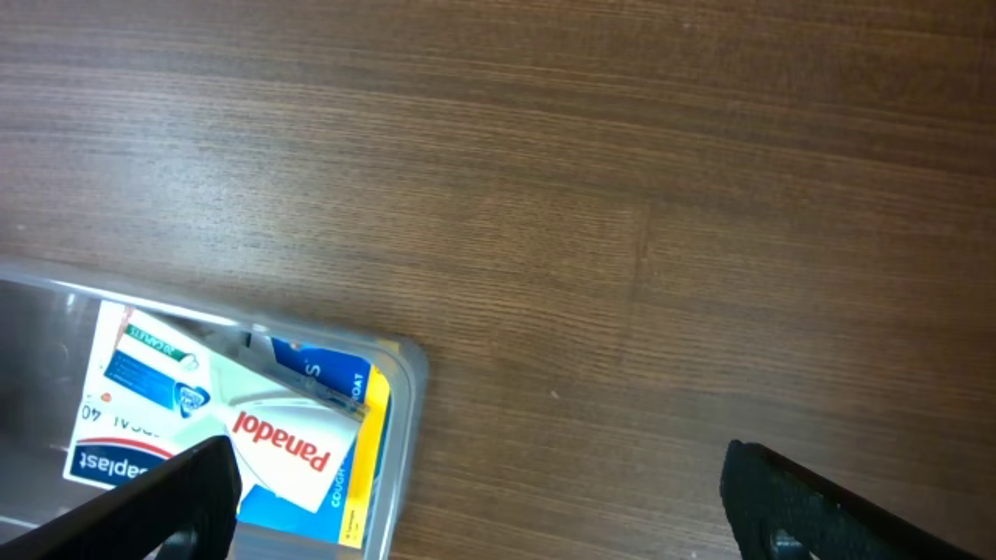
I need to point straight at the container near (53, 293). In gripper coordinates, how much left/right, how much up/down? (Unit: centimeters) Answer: The gripper should go 27.4 centimeters to the left and 6.6 centimeters down.
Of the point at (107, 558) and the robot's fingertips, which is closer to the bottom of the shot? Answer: The point at (107, 558) is nearer the bottom of the shot than the robot's fingertips.
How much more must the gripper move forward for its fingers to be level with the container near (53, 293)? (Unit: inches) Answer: 8.0 inches in the pointing direction.
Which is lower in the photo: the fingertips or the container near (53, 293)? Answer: In the photo, the fingertips appear lower than the container near (53, 293).
